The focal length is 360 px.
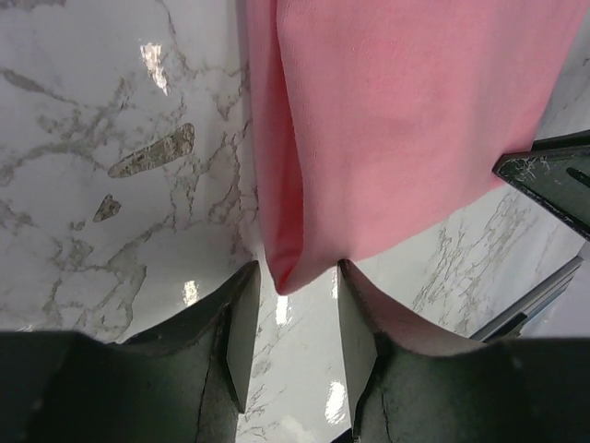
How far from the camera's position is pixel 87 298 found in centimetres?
11.4

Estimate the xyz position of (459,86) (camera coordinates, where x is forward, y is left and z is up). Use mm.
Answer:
(132, -59, 50)

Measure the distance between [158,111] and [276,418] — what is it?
0.21 metres

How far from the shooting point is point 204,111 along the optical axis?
0.11 m

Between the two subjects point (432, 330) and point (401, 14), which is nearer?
point (432, 330)

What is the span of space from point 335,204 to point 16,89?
0.291 feet

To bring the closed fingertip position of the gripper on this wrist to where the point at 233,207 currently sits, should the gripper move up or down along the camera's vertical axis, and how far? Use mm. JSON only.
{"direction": "up", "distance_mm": 24}

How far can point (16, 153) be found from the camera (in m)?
0.09

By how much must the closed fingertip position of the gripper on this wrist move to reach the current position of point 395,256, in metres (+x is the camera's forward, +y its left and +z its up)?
(0.070, -0.059, -0.001)

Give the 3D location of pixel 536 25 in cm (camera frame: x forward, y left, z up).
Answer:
(16.1, -10.7, 8.9)

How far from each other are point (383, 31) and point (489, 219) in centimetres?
22.3

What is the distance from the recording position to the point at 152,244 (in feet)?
0.39

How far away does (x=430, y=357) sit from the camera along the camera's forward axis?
42mm

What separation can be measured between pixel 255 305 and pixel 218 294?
0.03 m

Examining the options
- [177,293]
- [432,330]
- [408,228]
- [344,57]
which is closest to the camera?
[432,330]

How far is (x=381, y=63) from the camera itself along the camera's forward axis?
109mm

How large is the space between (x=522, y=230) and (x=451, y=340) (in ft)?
1.09

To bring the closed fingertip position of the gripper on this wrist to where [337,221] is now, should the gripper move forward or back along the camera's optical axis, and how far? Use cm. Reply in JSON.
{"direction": "back", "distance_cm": 2.4}

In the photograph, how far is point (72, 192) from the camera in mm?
96

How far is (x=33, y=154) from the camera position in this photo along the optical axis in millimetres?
87

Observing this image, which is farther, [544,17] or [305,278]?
[544,17]

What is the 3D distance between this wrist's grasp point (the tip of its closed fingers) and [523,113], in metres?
0.15

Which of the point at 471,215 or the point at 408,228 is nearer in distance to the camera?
the point at 408,228

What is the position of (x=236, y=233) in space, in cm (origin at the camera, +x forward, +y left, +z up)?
(13.7, 2.4, -0.4)

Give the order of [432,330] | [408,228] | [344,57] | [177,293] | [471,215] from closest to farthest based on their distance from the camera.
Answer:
[432,330] < [344,57] < [177,293] < [408,228] < [471,215]

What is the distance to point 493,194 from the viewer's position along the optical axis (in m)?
0.26

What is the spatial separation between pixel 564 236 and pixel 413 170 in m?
0.45
